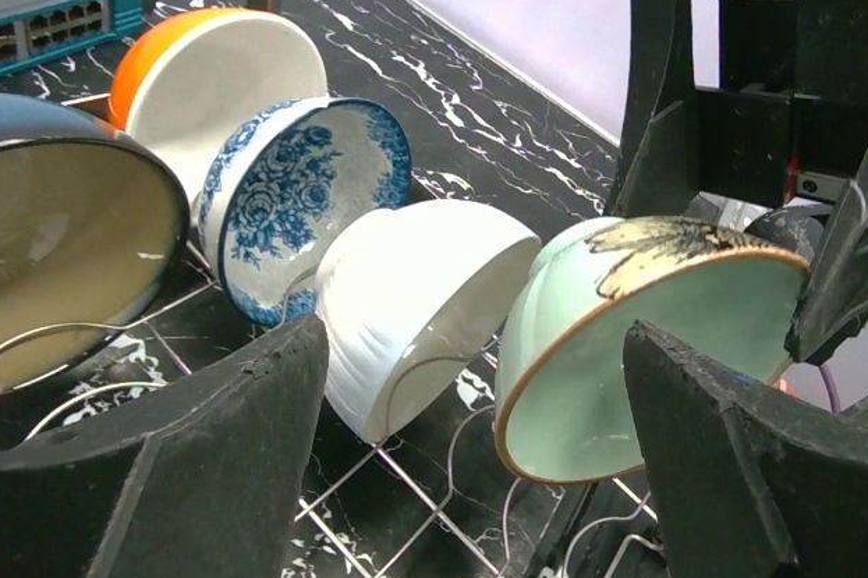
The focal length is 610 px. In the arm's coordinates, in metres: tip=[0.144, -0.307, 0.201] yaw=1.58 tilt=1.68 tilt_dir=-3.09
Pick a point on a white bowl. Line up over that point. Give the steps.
White bowl: at (422, 272)
Going straight down, the gripper lands at: (314, 576)
Offset right in the picture: about -0.002 m
Offset up in the picture: about 0.064 m
Picture right, in the arm's axes = (cos(yaw), sin(yaw)) = (cos(1.58), sin(1.58)) = (-0.009, 1.000)
Picture up, in the arm's axes = (-sin(yaw), cos(yaw)) = (-1.000, -0.009)
Move = offset right * picture right + offset up * picture up = -0.002 * (-0.009, 1.000) + 0.064 * (-1.000, -0.009) = (-0.064, -0.003) m
Target = tip + move = (0.144, -0.307) + (-0.064, -0.003) = (0.080, -0.310) m
Length of the move = sqrt((-0.064)^2 + (-0.003)^2) = 0.064 m
Lined up to begin with (within 0.02 m)? 0.064 >= 0.02, so no
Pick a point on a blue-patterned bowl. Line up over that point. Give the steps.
Blue-patterned bowl: at (311, 167)
Going straight down, the gripper lands at: (314, 576)
Offset right in the picture: about -0.055 m
Offset up in the picture: about 0.174 m
Picture right, in the arm's axes = (cos(yaw), sin(yaw)) = (cos(1.58), sin(1.58)) = (-0.009, 1.000)
Picture up, in the arm's axes = (-sin(yaw), cos(yaw)) = (-1.000, -0.009)
Move = offset right * picture right + offset up * picture up = -0.055 * (-0.009, 1.000) + 0.174 * (-1.000, -0.009) = (-0.174, -0.057) m
Target = tip + move = (0.144, -0.307) + (-0.174, -0.057) = (-0.030, -0.364) m
Length of the move = sqrt((-0.174)^2 + (-0.057)^2) = 0.183 m
Lined up to begin with (within 0.02 m)? 0.183 >= 0.02, so no
